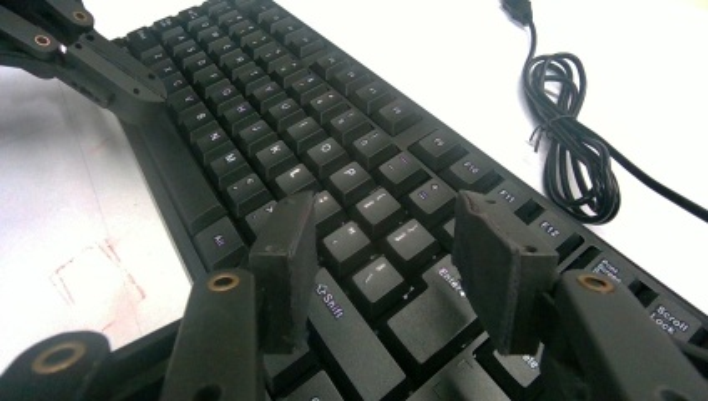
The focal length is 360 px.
Q: Calculate the distance from point (242, 42) to point (142, 243). Give it in m.
A: roughly 0.136 metres
Q: Distance of point (242, 42) from the lens? Give it in m.
A: roughly 0.227 metres
Q: Tell me: point (142, 243) or point (580, 308), which is nearer the camera?
A: point (580, 308)
Q: Please tell me the depth of point (181, 152) as seen from the camera. Give it in m.
A: roughly 0.174 metres
Q: Checking: how far is point (580, 308) from point (583, 209)? Give it in m.
A: roughly 0.108 metres
